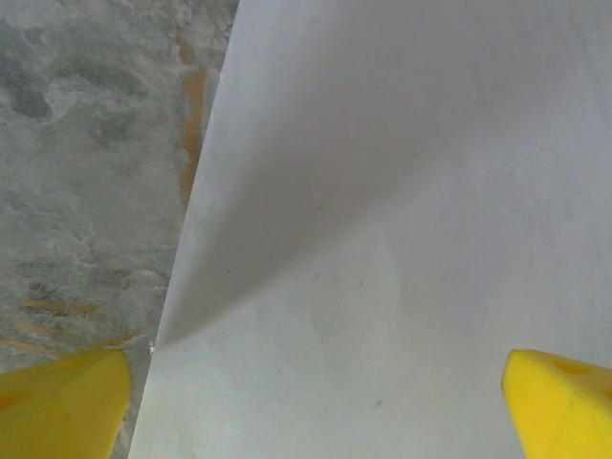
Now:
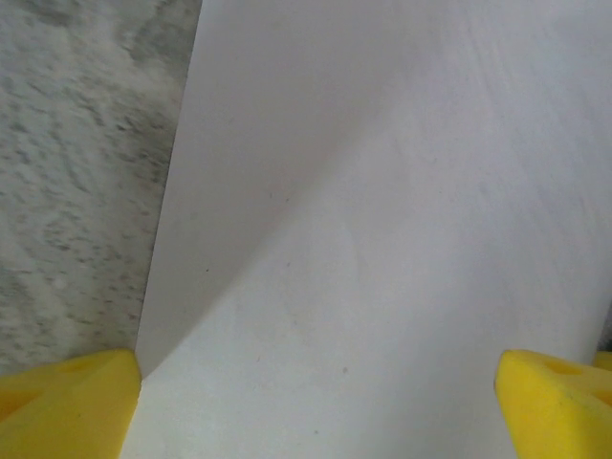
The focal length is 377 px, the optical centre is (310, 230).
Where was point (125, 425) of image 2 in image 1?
moved
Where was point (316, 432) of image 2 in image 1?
out of view
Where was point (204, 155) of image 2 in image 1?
[503, 240]
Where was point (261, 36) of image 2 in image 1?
[574, 148]
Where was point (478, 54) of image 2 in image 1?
out of view
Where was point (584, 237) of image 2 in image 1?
out of view
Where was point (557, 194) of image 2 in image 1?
out of view
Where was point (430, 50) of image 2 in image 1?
out of view
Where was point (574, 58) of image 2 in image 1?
out of view
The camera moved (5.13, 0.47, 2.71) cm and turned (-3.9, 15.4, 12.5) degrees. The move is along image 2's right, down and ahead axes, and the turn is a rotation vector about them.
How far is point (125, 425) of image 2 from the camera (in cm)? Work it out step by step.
In image 1: it moved, so can't triangulate
Depth ~ 8.9 cm
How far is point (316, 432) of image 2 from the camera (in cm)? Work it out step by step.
In image 1: out of view, so can't triangulate
Depth ~ 12.4 cm
